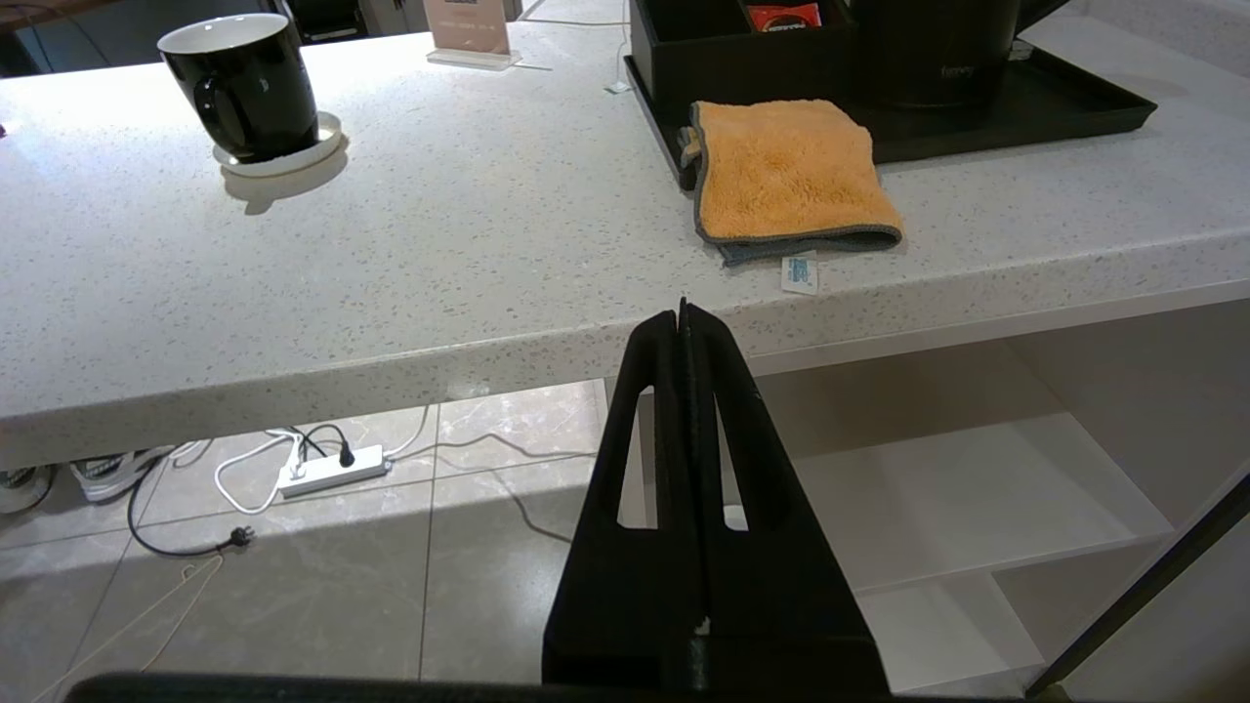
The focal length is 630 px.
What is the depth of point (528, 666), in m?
1.040
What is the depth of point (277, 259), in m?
0.394
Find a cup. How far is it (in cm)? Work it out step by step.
Location: (250, 89)
Edge pixels: (190, 103), (306, 70)
Apparent size = sqrt((306 - 190)**2 + (103 - 70)**2) = 121 px
Physical size ~ 8.2 cm
Distance from the camera = focal length * physical size / apparent size = 630 * 8.2 / 121 = 42.7 cm
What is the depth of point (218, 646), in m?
1.093
